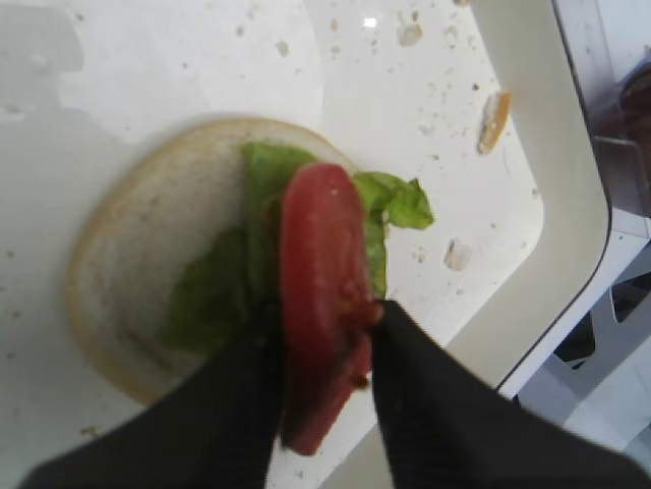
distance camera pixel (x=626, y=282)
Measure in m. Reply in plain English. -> In this image, the depth of pixel (x=626, y=282) is roughly 0.374 m.
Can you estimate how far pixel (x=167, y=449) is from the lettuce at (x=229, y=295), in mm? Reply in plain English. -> The lettuce at (x=229, y=295) and pixel (x=167, y=449) are 75 mm apart.
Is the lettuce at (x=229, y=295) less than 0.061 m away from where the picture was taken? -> No
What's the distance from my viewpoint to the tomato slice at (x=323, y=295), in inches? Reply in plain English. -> From where the picture was taken, the tomato slice at (x=323, y=295) is about 3.9 in away.
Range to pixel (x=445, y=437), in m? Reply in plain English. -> The z-distance from the camera to pixel (x=445, y=437) is 0.063 m.
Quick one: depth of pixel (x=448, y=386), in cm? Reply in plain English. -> Measured from the camera, pixel (x=448, y=386) is 7.8 cm away.
